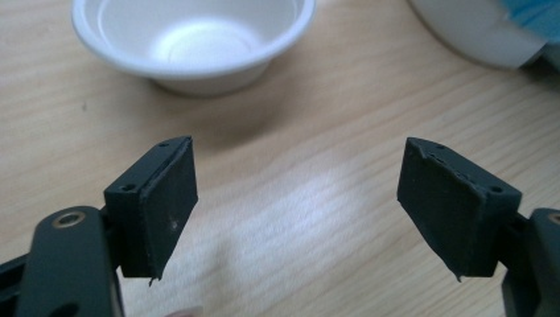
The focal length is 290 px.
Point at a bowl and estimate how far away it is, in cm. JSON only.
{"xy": [201, 45], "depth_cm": 20.6}
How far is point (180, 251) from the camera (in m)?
0.13
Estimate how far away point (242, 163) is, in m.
0.16
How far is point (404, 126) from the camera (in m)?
0.17
